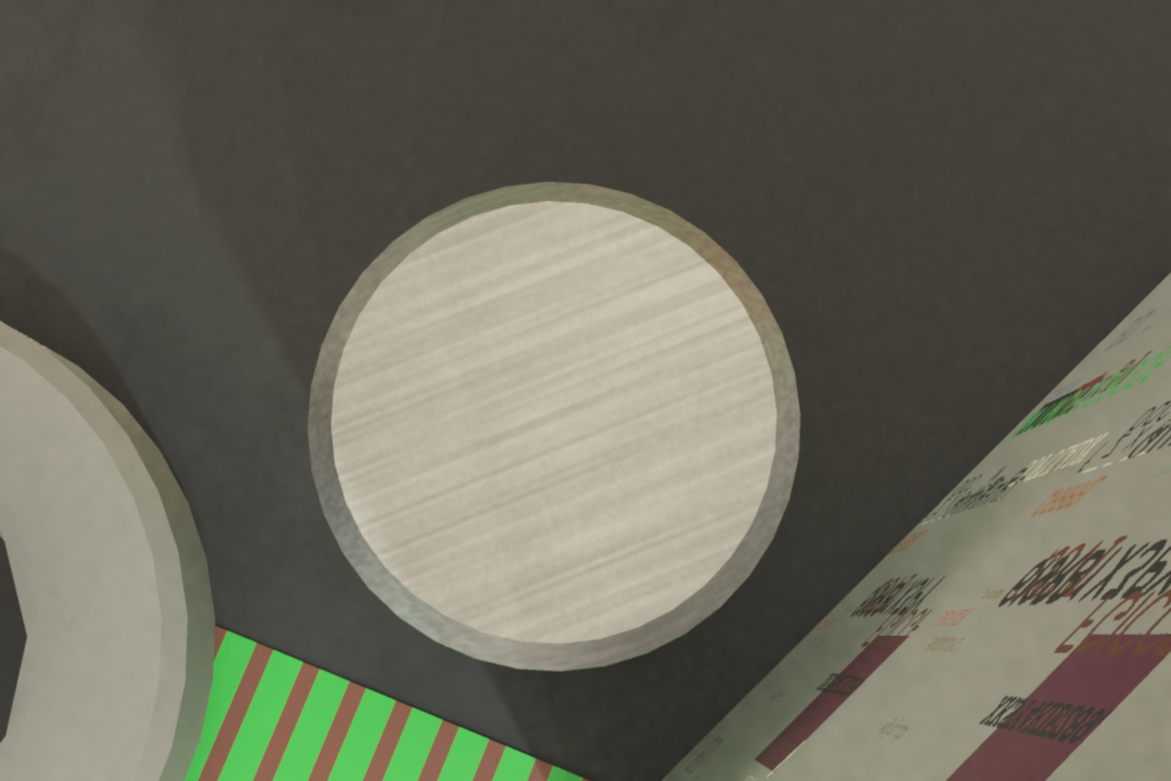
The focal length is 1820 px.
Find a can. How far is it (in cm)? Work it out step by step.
Position in the image: (553, 426)
Edges: (334, 536), (773, 317)
Apparent size = sqrt((773 - 334)^2 + (536 - 317)^2) = 491 px
Real size ≈ 7.3 cm
Distance from the camera = focal length * real size / apparent size = 1820 * 7.3 / 491 = 27.1 cm
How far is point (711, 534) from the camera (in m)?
0.267
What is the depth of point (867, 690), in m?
0.249
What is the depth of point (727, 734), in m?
0.340
